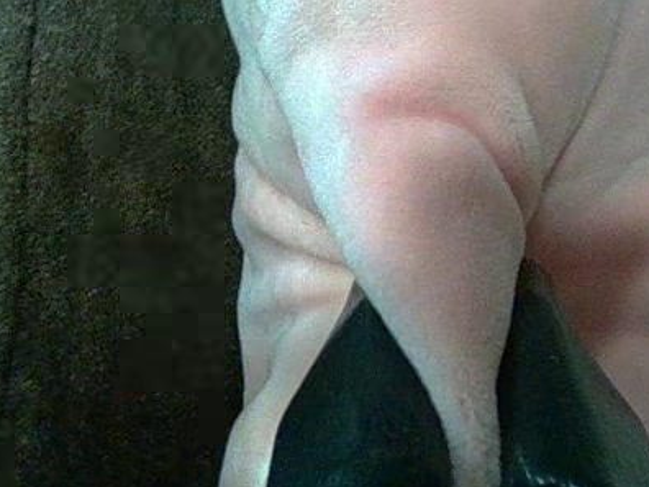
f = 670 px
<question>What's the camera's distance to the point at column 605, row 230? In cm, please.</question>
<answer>I'd say 9.9 centimeters.</answer>
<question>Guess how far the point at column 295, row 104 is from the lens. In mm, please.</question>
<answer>About 78 millimeters.</answer>
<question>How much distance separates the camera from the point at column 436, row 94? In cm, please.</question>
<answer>Around 6.8 centimeters.</answer>
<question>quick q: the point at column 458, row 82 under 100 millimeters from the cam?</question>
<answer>Yes.</answer>
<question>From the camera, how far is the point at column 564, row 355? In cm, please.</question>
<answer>Close to 6.2 centimeters.</answer>
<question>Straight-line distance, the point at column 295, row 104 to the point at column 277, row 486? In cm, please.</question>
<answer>4.1 centimeters</answer>
